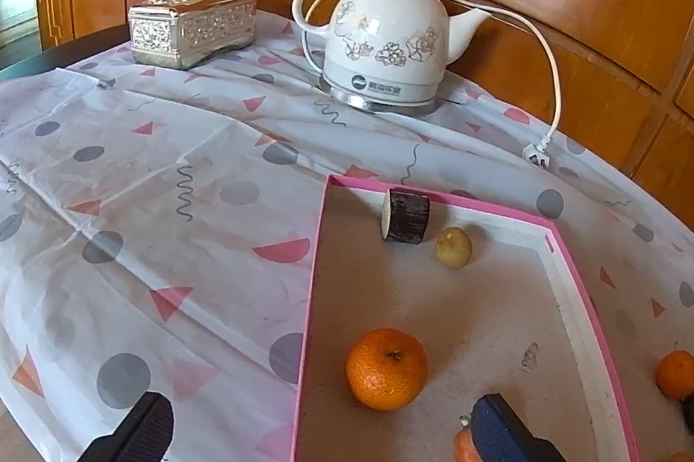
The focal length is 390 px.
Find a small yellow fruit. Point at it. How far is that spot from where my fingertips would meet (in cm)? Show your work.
Where the fingertips would meet: at (320, 386), depth ≈ 13.1 cm
Small yellow fruit: at (454, 246), depth ≈ 25.3 cm
Forward = object depth - fingertip depth = 25.3 - 13.1 = 12.2 cm
Right of the fingertips ≈ 9.0 cm
Down from the fingertips ≈ -6.0 cm
Straight-line distance = √(forward² + right² + down²) = √(12.2² + 9.0² + (-6.0)²) = 16.3 cm
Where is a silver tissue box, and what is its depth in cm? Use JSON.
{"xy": [192, 26], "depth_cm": 42.4}
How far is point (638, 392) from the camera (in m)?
0.220
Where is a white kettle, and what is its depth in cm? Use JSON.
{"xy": [382, 44], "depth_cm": 36.2}
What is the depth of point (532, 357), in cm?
22.2
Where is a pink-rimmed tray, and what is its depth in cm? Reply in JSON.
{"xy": [597, 338], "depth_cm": 20.7}
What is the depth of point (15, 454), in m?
0.165
